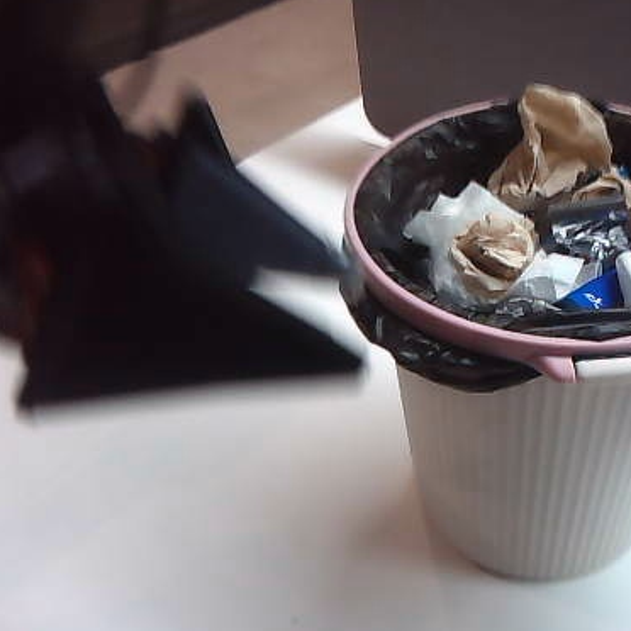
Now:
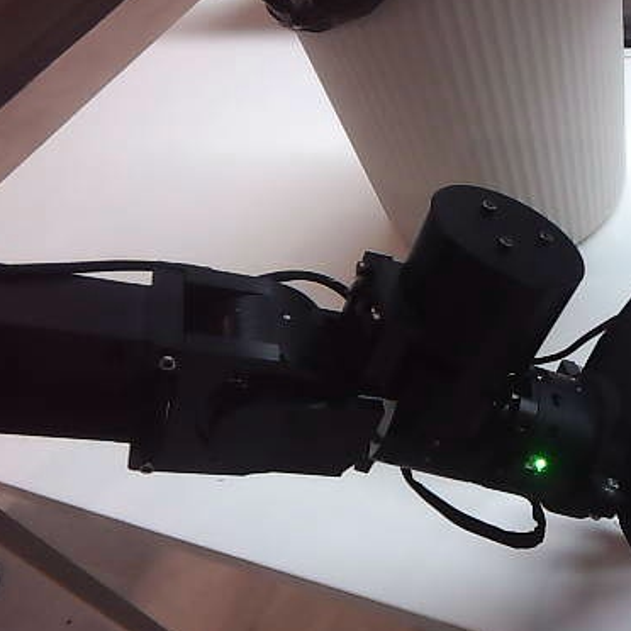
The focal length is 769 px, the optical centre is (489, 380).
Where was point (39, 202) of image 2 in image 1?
hidden
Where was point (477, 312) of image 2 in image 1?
moved
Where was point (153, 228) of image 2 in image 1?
hidden
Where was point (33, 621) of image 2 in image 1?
out of view
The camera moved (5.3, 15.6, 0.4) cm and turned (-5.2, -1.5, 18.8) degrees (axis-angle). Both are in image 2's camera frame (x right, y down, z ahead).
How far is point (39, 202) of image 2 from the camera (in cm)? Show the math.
In image 1: hidden, so can't triangulate
Estimated depth ≈ 79.0 cm
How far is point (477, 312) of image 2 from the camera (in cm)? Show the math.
In image 1: it moved, so can't triangulate
Estimated depth ≈ 24.8 cm
